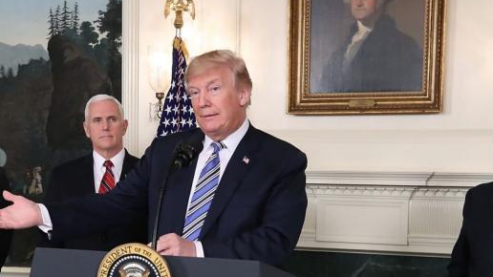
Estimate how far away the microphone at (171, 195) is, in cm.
222.9
